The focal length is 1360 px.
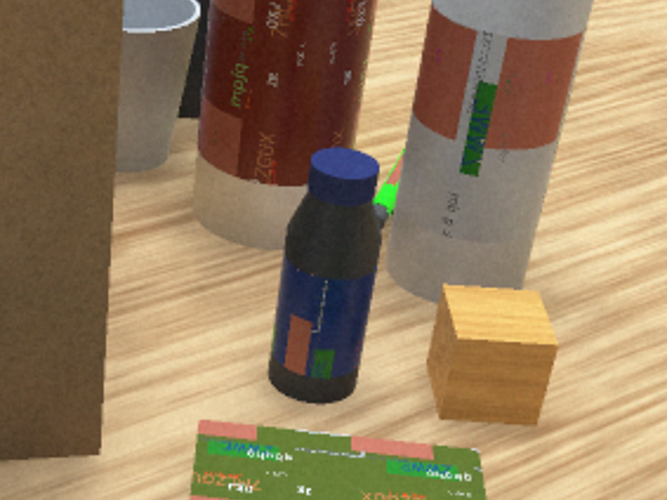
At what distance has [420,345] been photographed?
69.1 centimetres

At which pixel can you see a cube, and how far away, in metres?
(491, 354), 0.622 metres

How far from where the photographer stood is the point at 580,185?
2.871 ft

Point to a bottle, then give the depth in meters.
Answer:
(326, 279), 0.602 meters

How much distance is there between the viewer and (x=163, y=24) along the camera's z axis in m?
0.829

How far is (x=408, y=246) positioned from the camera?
0.726m

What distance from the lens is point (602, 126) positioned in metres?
0.959

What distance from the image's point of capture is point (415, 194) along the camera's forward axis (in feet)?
2.338
